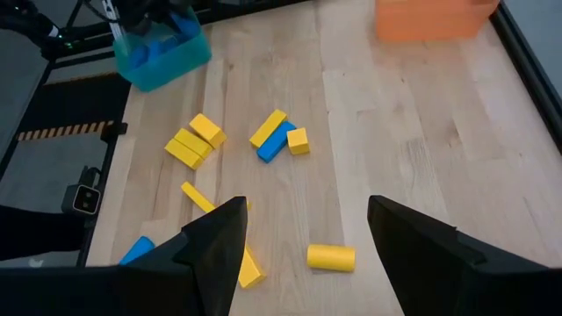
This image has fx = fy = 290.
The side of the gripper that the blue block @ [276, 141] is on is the left.
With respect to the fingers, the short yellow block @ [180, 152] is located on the left.
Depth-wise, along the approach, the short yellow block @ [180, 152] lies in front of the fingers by 0.375 m.
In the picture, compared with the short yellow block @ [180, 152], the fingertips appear lower.
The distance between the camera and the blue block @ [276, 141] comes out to 0.466 m.
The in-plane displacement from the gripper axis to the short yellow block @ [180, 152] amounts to 0.190 m left and 0.108 m down.
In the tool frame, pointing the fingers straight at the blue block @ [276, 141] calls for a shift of 0.021 m left and 0.081 m down.
